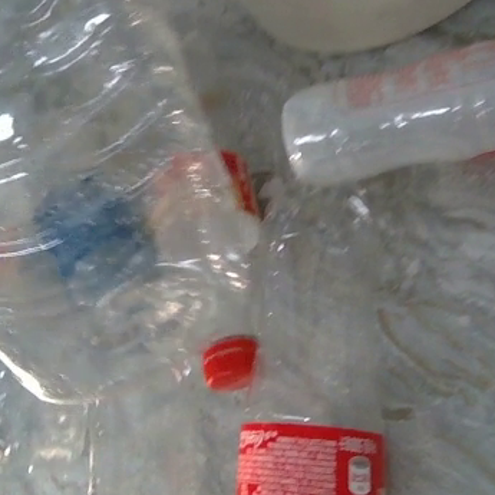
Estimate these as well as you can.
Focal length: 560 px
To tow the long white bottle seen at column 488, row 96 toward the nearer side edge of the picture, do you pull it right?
Yes.
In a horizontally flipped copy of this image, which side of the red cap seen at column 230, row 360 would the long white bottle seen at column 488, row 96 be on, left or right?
Left.
